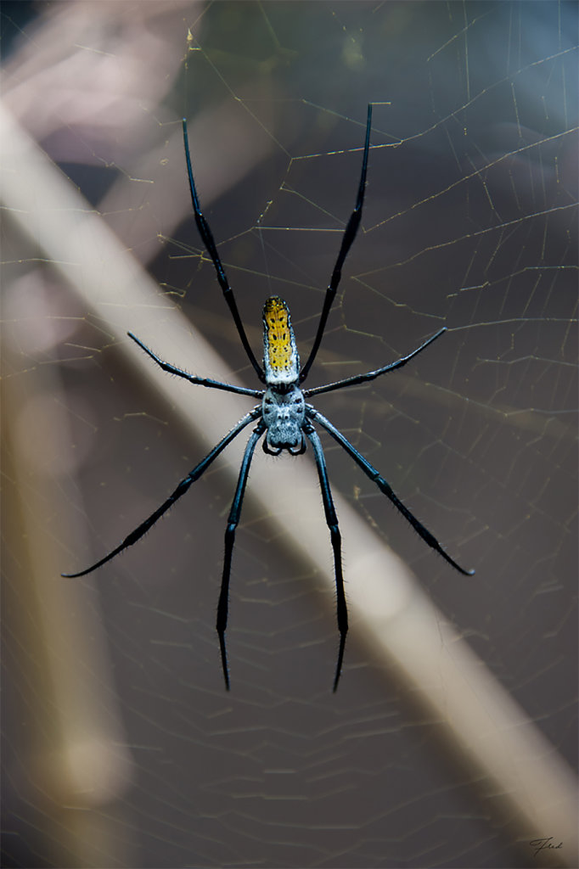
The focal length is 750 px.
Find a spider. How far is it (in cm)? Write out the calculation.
Position in the image: (283, 412)
Endpoints: (227, 686), (370, 104)
Size in pixels = sqrt((370 - 227)^2 + (686 - 104)^2) = 599 px
Physical size: about 10.4 cm
Distance from the camera = focal length * physical size / size in pixels = 750 * 10.4 / 599 = 13.0 cm
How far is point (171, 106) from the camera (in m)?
0.163
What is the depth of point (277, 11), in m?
0.172
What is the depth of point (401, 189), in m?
0.172
